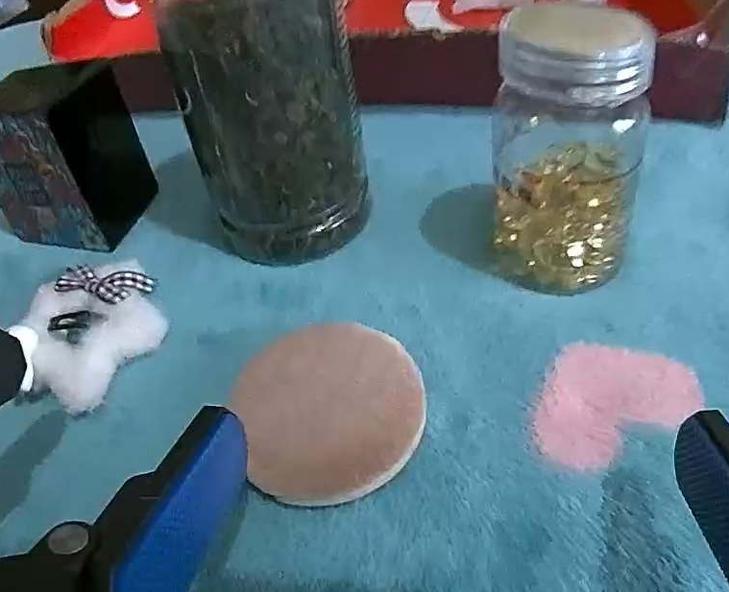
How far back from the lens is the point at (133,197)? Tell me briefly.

It's about 0.230 metres away.

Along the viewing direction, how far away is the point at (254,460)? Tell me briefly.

0.142 metres.

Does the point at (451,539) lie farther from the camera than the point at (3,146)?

no

